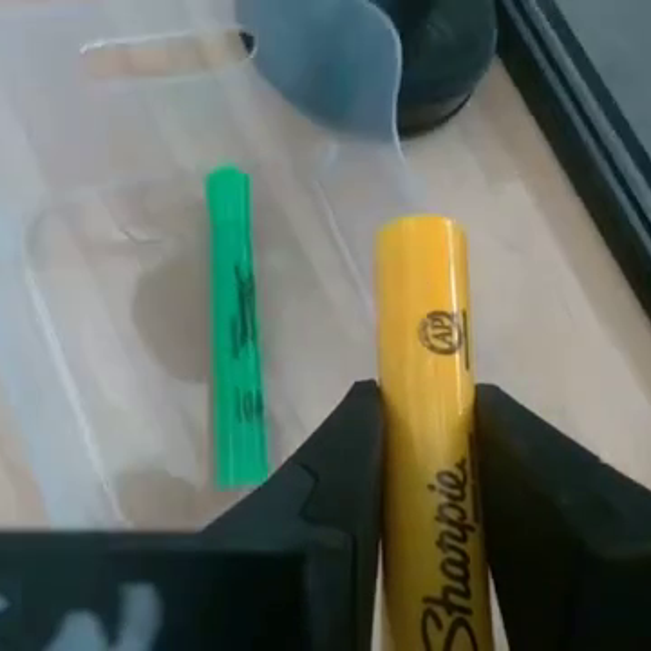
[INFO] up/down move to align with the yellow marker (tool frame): down by 5 millimeters
